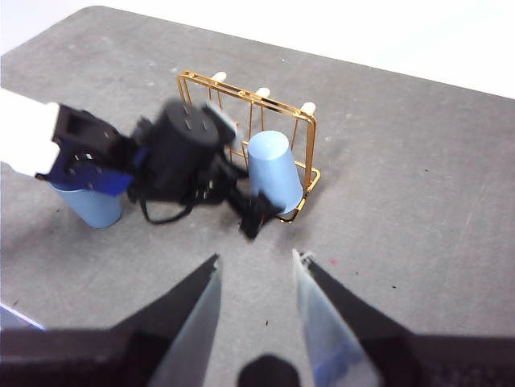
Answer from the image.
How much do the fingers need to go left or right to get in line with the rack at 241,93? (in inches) 1.2 in to the left
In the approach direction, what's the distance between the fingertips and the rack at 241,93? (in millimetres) 413 mm
